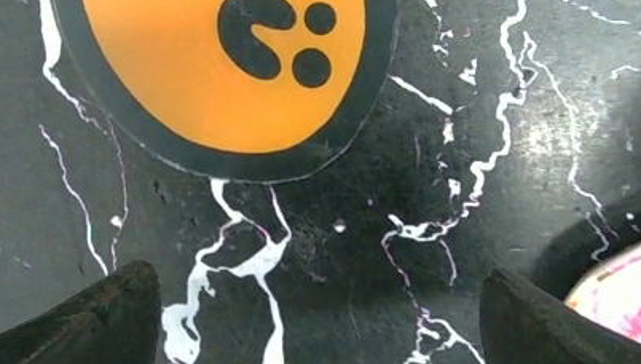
The spot at pixel <259, 257> lies at roughly 7 inches from the camera.
The distance from the spot at pixel <587, 221> to the spot at pixel <601, 18> is 2 inches.
In this image, the depth of the spot at pixel <77, 203> is roughly 7 inches.
Measured from the camera, the spot at pixel <365, 107> is 7 inches away.
The depth of the spot at pixel <51, 190> is 7 inches.
The direct distance between the spot at pixel <259, 257> and the spot at pixel <77, 203> works out to 2 inches.
The distance from the camera to the spot at pixel <314, 8> is 7 inches.
